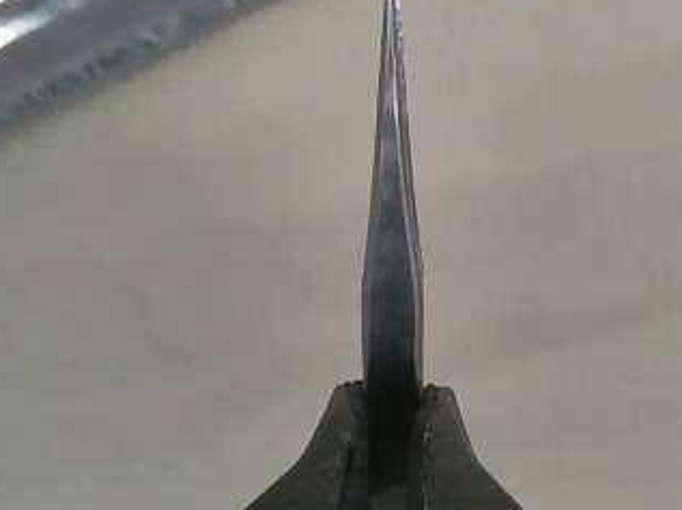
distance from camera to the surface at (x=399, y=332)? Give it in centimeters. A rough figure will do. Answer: 14cm
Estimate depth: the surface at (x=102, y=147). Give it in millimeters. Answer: 245mm
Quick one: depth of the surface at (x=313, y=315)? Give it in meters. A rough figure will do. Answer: 0.25m
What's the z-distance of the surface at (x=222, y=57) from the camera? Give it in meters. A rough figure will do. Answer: 0.24m
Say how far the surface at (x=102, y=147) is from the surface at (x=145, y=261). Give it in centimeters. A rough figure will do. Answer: 3cm
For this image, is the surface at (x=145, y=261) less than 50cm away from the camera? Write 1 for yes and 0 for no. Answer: 1
